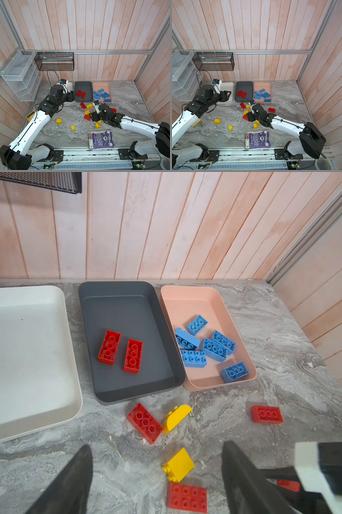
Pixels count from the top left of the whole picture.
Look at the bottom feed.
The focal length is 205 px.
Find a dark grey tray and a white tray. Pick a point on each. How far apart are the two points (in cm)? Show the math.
Dark grey tray: at (123, 306), depth ~ 51.7 cm
White tray: at (7, 354), depth ~ 37.9 cm
Offset across the image ~ 21.8 cm
Depth offset = 51.7 - 37.9 = 13.8 cm
Distance = sqrt(offset across the image**2 + depth offset**2) = sqrt(21.8**2 + 13.8**2) = 25.8 cm
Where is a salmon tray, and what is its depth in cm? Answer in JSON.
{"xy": [190, 303], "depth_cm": 59.6}
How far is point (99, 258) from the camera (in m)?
0.529
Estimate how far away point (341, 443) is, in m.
0.187
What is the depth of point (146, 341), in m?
0.483
